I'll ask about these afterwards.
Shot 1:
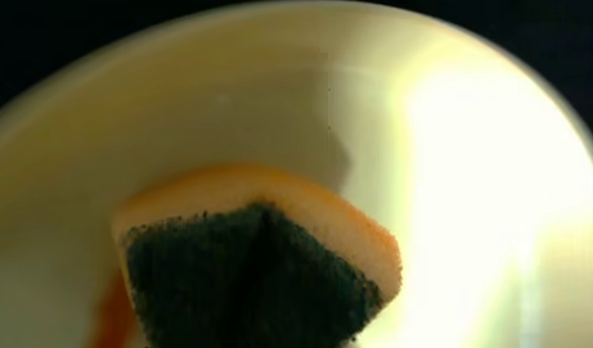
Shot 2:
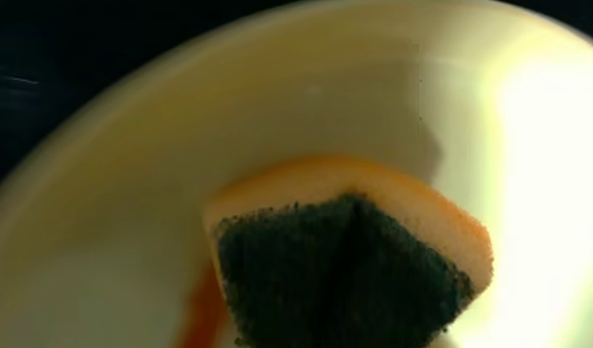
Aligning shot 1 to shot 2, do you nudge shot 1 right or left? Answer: right
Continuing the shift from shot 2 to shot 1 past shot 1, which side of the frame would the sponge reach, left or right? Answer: left
